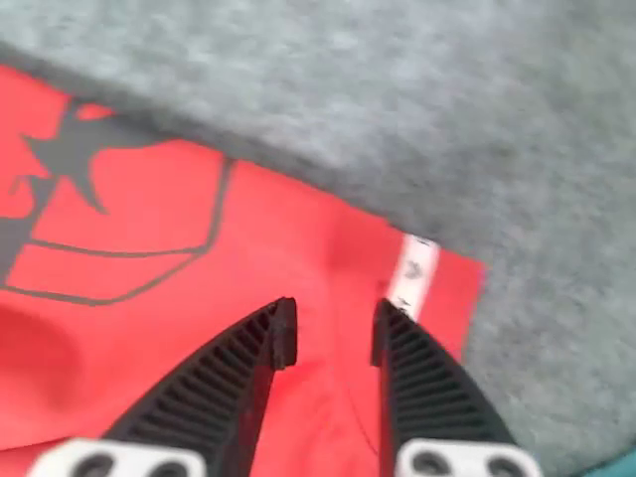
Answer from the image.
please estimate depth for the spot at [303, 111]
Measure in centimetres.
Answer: 14.4
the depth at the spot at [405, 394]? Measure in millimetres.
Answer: 93
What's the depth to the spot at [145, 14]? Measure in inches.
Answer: 5.4
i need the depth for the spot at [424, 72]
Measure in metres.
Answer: 0.139
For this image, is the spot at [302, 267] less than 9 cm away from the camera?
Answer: nope
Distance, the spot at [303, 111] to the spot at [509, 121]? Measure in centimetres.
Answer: 6.5
